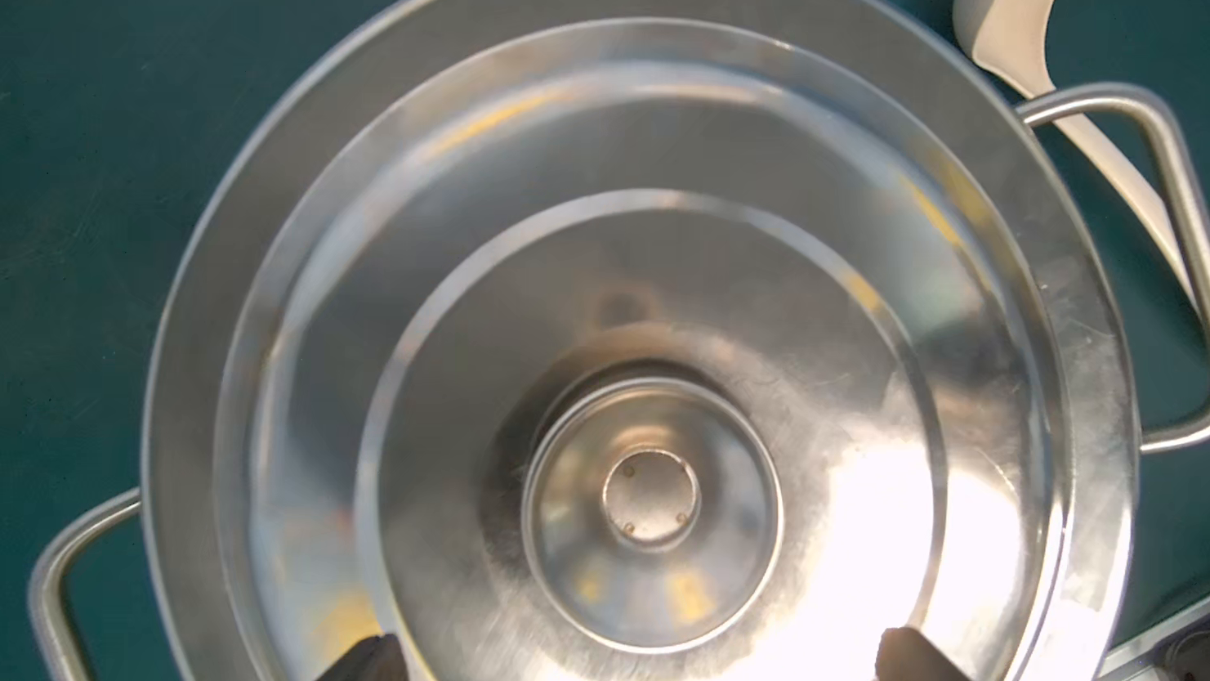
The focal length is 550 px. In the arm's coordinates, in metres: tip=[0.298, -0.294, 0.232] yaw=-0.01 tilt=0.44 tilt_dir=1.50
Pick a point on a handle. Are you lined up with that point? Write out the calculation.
Handle: at (43, 581)
Where the gripper would land: (633, 384)
Error right in the picture: about -0.147 m
Error up in the picture: about -0.015 m
Picture right, in the arm's axes = (cos(yaw), sin(yaw)) = (cos(-0.01), sin(-0.01)) = (1.000, -0.010)
Picture up, in the arm's axes = (-sin(yaw), cos(yaw)) = (0.010, 1.000)
Move = error right * picture right + error up * picture up = -0.147 * (1.000, -0.010) + (-0.015) * (0.010, 1.000) = (-0.147, -0.014) m
New position = tip + move = (0.298, -0.294) + (-0.147, -0.014) = (0.151, -0.308) m
Length of the move = sqrt((-0.147)^2 + (-0.014)^2) = 0.148 m
Lined up (within 0.02 m)? 0.148 >= 0.02, so no
